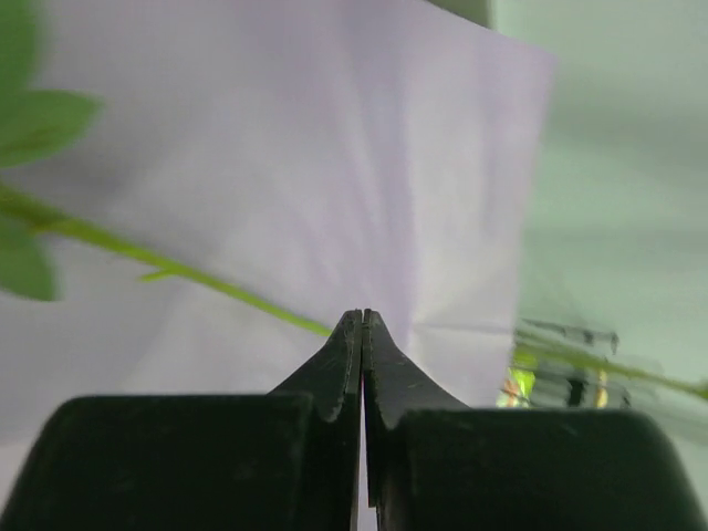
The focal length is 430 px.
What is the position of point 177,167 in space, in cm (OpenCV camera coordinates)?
(-7.7, -4.2, 18.2)

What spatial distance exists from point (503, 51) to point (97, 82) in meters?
0.329

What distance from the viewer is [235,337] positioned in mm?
229

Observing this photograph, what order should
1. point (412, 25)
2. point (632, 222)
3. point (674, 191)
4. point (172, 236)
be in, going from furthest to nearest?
1. point (632, 222)
2. point (674, 191)
3. point (412, 25)
4. point (172, 236)

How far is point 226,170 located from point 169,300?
0.065 metres

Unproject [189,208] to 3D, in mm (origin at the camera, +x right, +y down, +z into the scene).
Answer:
(-75, -26, 191)

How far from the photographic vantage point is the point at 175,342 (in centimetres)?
19.8

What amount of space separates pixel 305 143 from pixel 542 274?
2.043 ft

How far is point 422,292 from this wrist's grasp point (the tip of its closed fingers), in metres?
0.271

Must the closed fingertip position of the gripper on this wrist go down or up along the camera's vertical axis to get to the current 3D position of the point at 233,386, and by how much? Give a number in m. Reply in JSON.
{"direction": "down", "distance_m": 0.046}

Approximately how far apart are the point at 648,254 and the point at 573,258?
0.104 meters

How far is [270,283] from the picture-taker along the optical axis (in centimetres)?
24.5

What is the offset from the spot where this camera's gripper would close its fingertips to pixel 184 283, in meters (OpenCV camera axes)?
(-0.081, -0.011, 0.047)

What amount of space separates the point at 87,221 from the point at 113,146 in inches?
1.16

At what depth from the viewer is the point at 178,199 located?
18.6 centimetres

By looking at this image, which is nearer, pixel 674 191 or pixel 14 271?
pixel 14 271

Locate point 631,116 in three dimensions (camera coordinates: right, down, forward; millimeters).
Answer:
(309, -170, 487)

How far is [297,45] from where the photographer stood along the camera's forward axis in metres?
0.227

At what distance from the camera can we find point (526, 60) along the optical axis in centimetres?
38.0

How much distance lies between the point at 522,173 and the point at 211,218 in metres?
0.317

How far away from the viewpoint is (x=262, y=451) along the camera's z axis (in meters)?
0.031

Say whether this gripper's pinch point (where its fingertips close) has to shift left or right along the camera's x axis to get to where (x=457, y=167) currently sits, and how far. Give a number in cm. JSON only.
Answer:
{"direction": "right", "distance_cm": 8.6}

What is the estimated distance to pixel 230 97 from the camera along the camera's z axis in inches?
7.82

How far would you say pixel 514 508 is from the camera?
29 millimetres

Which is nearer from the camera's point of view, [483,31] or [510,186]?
[483,31]

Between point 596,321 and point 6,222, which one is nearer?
point 6,222

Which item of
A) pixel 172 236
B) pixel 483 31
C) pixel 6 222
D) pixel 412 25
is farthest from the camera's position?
pixel 483 31
